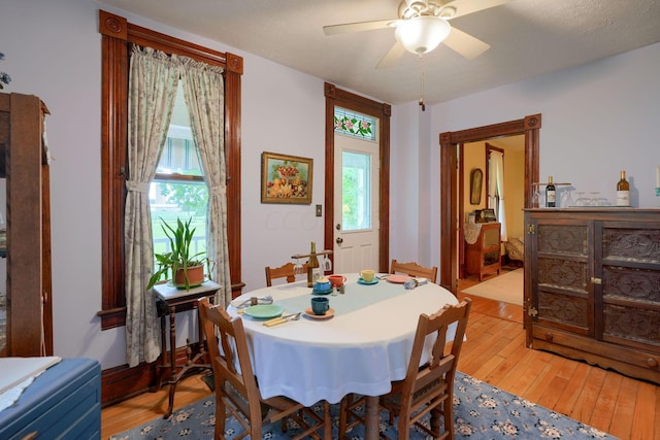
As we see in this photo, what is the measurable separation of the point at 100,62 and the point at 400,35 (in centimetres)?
199

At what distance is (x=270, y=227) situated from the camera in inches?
118

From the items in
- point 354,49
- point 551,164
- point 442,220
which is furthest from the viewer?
point 442,220

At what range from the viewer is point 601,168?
2.90 m

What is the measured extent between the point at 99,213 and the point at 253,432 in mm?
1762

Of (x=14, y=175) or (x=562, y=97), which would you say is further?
(x=562, y=97)

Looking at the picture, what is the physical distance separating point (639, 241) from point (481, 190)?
373cm

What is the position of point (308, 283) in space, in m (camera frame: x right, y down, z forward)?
(-0.15, 0.44, 2.12)

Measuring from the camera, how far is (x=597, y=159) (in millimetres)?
2924

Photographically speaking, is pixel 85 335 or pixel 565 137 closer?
pixel 85 335

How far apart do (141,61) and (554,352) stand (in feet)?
13.7

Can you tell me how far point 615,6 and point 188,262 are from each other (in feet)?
11.3

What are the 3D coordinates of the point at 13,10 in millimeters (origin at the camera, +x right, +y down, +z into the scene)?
(-1889, -1251, 1845)

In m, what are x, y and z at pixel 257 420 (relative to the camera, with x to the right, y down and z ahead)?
(-0.31, 0.85, 1.31)

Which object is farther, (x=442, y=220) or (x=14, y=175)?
(x=442, y=220)

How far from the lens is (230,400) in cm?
150

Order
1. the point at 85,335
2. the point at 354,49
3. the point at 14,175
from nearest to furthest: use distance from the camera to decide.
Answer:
the point at 14,175 < the point at 85,335 < the point at 354,49

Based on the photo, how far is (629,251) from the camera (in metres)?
2.40

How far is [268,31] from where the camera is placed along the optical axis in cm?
243

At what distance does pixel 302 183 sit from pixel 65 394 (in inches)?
97.4

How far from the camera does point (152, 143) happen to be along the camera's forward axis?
2256 mm

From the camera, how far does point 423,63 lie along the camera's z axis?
2.97 meters

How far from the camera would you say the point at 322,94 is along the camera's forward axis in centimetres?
337
